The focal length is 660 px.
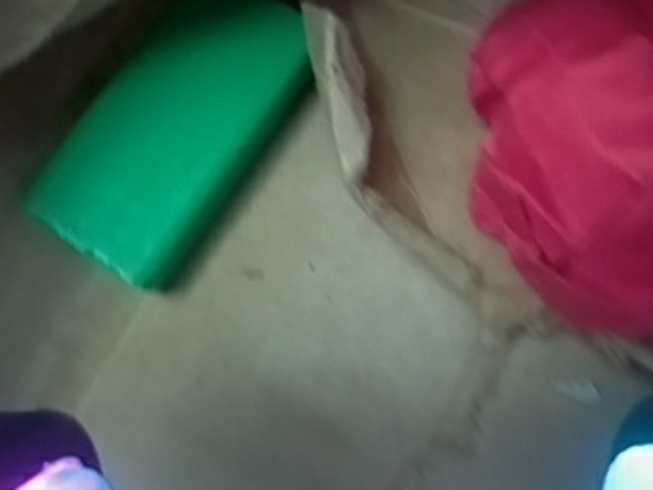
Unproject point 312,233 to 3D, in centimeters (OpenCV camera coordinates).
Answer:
(-0.3, -0.2, 13.1)

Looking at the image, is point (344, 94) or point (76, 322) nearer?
point (344, 94)

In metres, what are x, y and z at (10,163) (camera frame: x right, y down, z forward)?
(-0.061, -0.016, 0.126)

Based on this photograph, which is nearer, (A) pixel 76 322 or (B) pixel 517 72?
(B) pixel 517 72

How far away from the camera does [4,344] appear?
134mm

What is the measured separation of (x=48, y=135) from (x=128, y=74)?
20mm

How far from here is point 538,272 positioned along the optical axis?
0.337 ft

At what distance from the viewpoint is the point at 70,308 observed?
0.14m

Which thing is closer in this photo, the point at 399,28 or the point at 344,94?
the point at 344,94

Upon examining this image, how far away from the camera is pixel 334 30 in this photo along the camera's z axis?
109 millimetres

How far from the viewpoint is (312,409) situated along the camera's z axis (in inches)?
4.82

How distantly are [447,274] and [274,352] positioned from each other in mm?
36

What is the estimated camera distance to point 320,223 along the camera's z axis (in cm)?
13.1

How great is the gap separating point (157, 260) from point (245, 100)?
0.113ft

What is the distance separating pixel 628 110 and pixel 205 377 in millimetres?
88

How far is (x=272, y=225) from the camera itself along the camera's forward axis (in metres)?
0.13

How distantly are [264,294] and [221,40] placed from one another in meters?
0.05

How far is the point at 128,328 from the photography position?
13.4 centimetres

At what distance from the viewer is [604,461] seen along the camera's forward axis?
0.363 feet

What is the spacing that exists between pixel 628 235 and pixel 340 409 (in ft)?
0.20

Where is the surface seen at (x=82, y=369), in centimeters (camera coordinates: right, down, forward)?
(-5.0, 2.5, 13.3)
